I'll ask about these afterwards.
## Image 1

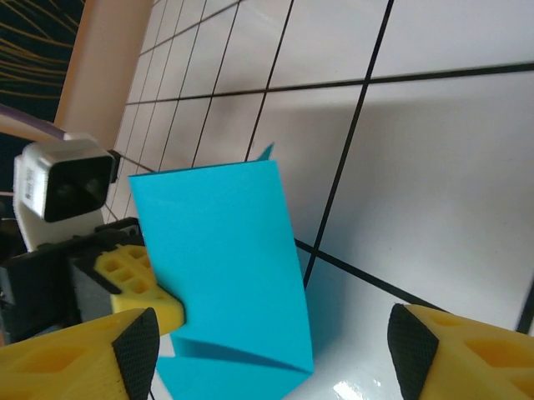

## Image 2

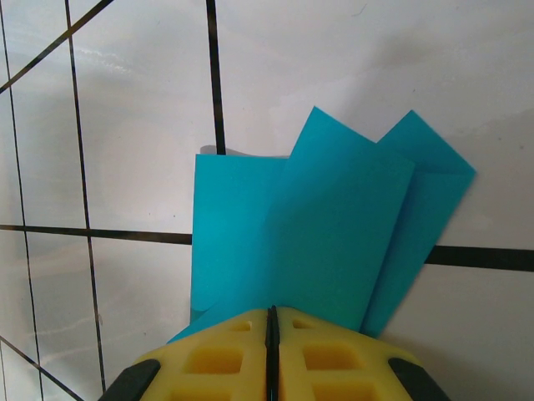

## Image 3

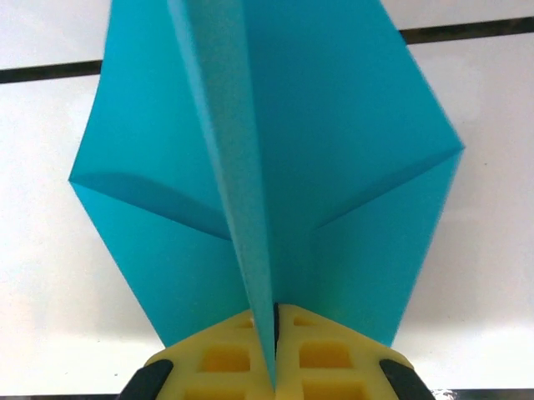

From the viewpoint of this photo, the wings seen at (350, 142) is 8.1 cm away.
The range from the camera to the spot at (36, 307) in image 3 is 10.0 cm.
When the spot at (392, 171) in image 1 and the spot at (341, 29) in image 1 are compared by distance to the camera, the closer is the spot at (392, 171) in image 1.
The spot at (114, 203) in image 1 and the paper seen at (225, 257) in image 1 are 48.9 cm apart.
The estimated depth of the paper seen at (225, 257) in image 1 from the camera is 15.5 cm.
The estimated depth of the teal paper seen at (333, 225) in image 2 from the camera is 7.8 cm.
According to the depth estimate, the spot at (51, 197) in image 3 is 9.6 cm from the camera.
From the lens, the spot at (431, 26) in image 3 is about 8.3 cm away.
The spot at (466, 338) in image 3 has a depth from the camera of 9.1 cm.
